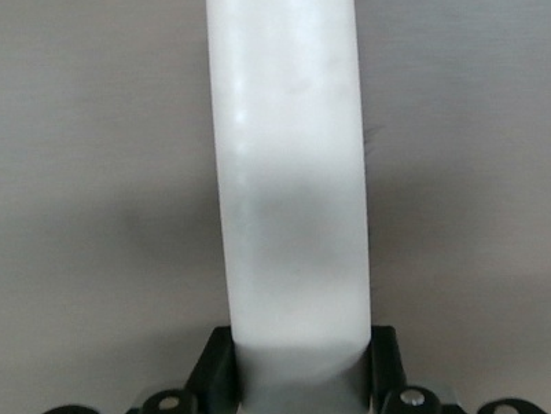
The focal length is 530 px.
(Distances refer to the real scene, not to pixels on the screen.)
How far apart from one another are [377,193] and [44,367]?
0.145 m

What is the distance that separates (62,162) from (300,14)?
0.117m

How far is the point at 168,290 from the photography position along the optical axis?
0.205 m

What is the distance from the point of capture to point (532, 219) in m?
0.170

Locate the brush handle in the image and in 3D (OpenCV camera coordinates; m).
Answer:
(289, 146), at (0.004, -0.015, 0.132)

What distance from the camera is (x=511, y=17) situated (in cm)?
16.1

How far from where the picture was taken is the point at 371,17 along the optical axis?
0.171 meters

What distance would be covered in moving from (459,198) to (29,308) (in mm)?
166

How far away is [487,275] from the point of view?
177 millimetres

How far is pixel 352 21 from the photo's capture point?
136mm

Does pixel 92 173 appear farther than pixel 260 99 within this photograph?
Yes

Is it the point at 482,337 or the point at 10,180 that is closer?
the point at 482,337

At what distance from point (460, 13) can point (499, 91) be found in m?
0.029

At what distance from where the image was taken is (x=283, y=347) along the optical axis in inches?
5.60

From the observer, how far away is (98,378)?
21.7 cm

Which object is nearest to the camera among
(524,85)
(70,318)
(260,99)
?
(260,99)

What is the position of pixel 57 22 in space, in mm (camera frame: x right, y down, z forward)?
(-77, -66, 194)

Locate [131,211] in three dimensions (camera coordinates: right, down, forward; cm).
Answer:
(-5.2, 0.1, 20.2)
